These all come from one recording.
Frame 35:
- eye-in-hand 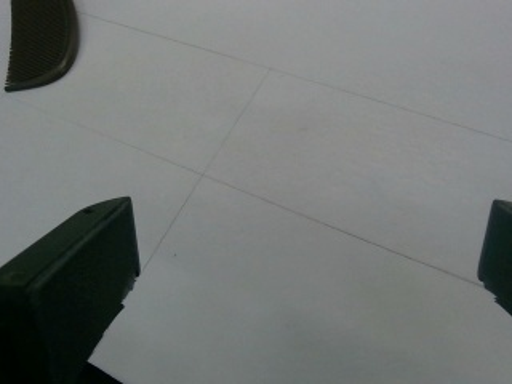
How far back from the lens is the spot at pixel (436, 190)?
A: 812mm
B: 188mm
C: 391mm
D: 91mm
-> B: 188mm
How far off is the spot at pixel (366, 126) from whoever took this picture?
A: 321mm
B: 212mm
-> B: 212mm
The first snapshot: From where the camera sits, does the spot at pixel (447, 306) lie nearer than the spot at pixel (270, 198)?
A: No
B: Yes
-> B: Yes
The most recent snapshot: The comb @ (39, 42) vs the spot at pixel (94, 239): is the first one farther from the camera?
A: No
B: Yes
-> B: Yes
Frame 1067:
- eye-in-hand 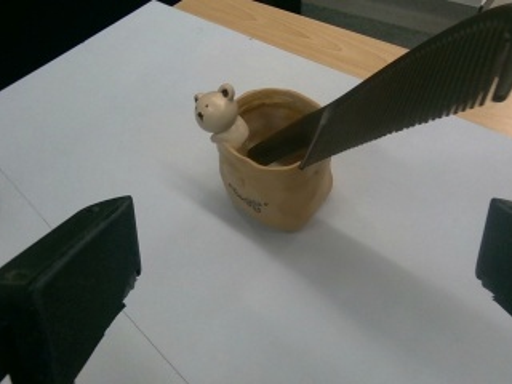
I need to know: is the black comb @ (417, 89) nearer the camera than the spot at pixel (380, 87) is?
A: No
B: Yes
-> B: Yes
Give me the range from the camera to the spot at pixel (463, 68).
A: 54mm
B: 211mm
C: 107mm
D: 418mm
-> C: 107mm
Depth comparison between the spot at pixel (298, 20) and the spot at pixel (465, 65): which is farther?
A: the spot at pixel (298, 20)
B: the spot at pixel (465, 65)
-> A: the spot at pixel (298, 20)
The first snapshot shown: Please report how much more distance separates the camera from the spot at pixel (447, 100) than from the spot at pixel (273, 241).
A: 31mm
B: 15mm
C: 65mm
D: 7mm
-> A: 31mm
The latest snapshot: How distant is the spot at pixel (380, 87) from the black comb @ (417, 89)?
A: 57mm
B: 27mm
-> B: 27mm
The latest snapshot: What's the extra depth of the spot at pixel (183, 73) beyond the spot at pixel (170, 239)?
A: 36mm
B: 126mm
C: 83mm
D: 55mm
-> B: 126mm
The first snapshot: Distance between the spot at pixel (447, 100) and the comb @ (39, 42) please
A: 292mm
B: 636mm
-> A: 292mm
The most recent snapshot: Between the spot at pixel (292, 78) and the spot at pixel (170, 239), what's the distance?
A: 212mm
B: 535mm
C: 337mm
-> A: 212mm
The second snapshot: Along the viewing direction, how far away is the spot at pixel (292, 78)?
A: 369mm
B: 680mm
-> A: 369mm
